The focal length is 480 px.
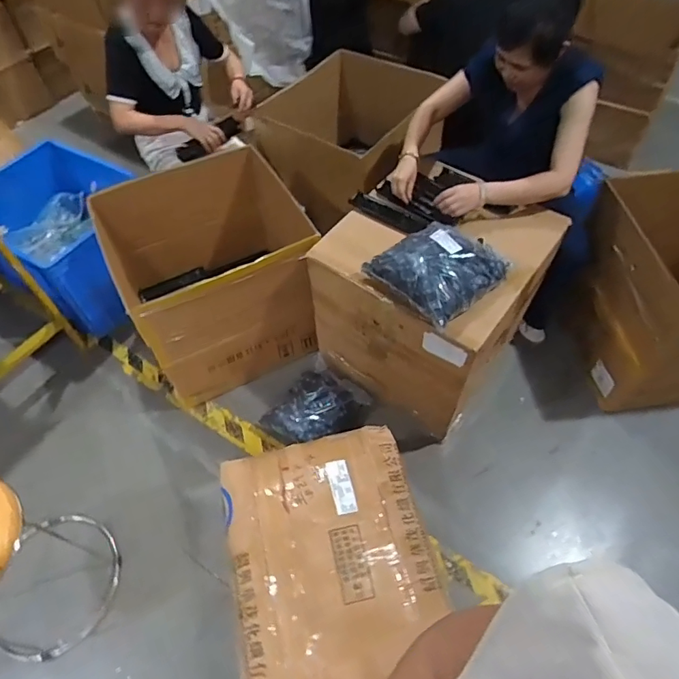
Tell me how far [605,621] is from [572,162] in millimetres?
1311

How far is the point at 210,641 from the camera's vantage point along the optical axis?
4.216 feet

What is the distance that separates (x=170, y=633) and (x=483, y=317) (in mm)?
1169

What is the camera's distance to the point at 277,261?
139.4 centimetres

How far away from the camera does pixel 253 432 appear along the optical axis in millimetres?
1573

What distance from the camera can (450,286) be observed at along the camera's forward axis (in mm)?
1121

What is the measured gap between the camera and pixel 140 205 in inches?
64.03

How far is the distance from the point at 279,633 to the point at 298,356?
0.883 m

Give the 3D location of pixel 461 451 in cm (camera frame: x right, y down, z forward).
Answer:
(38.1, 35.1, 151.4)

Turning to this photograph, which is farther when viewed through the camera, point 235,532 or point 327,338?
point 327,338

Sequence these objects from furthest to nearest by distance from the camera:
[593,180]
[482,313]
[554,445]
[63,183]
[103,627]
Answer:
1. [63,183]
2. [593,180]
3. [554,445]
4. [103,627]
5. [482,313]

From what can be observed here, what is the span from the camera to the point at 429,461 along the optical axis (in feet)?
4.963

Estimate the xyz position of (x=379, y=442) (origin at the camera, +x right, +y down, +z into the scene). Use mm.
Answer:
(107, 274, 1291)

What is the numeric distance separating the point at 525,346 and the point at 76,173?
191.0 cm

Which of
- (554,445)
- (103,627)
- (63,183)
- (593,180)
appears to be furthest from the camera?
(63,183)

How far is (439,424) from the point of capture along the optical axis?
1.462 metres

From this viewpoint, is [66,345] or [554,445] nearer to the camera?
[554,445]

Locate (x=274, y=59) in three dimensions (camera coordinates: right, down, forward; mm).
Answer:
(-291, -1250, 2158)

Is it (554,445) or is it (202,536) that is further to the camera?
(554,445)

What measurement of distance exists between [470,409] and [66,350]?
4.687ft

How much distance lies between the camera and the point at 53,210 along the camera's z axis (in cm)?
189.6

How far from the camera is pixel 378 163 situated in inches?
62.30

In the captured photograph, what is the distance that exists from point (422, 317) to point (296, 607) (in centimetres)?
70.8
